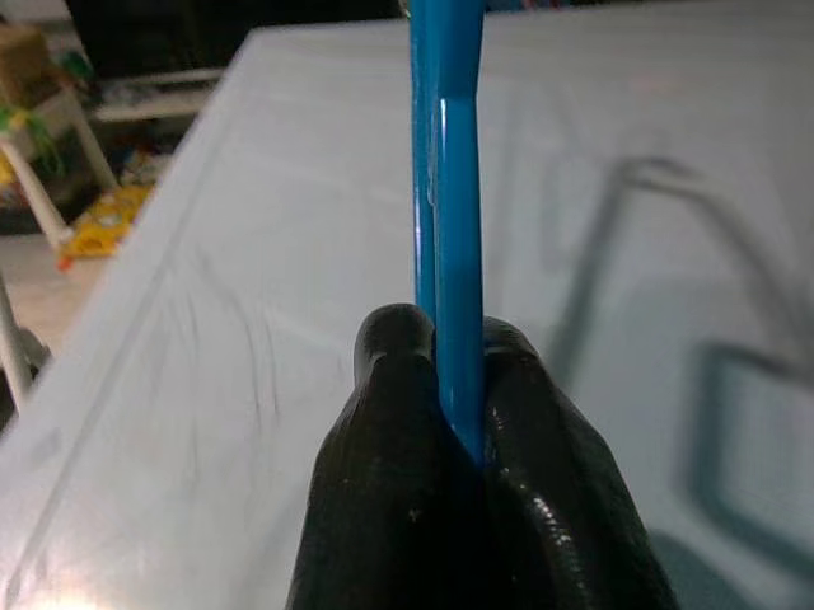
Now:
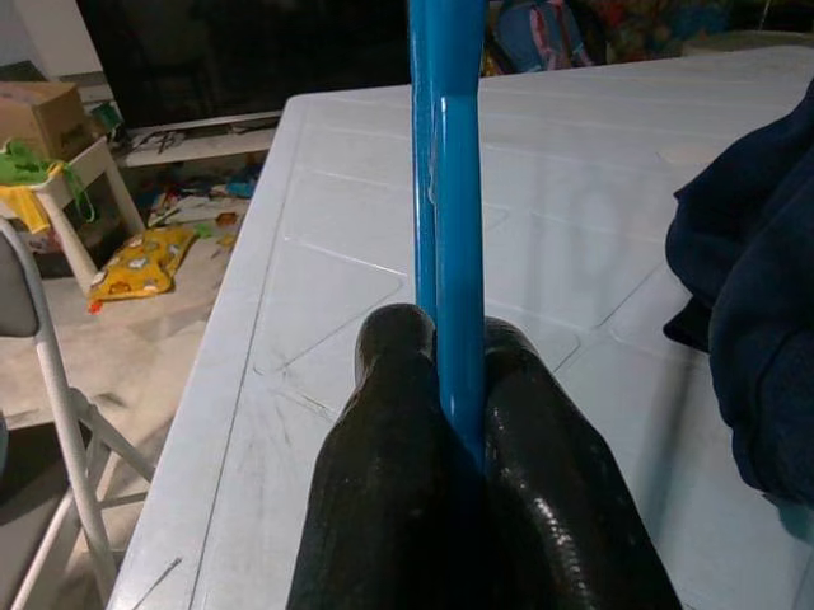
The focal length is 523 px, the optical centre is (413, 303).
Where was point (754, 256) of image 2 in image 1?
moved
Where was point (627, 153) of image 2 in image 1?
[587, 88]
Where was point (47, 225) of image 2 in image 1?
[12, 178]
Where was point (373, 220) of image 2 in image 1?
[316, 144]
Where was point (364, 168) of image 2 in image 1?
[316, 98]
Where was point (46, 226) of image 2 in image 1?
[10, 179]
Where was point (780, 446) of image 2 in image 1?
moved
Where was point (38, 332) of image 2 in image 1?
out of view
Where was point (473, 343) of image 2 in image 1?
on the gripper
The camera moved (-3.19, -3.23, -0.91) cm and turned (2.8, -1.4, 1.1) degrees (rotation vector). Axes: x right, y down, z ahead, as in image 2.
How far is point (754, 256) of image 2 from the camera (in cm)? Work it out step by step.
Match in image 1: it moved, so can't triangulate
Depth ≈ 17.7 cm
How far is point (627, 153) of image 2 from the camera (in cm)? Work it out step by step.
Match in image 1: (587, 88)
Lens distortion: small
Without the rotation = (587, 88) rotated by (-2.8, 1.4, -1.1) degrees = (594, 112)
Disparity in y = 112 − 153 = -41 px
Pixels from centre = 112 − 303 = -191 px
Depth = (focal length × move down − pixels from centre × move ahead) / disparity = (523 × (-3.23) − (-191) × (-0.91)) / (-41) = (-1689.29 − 173.81) / (-41) = -1863.1 / (-41) = 45.4 cm
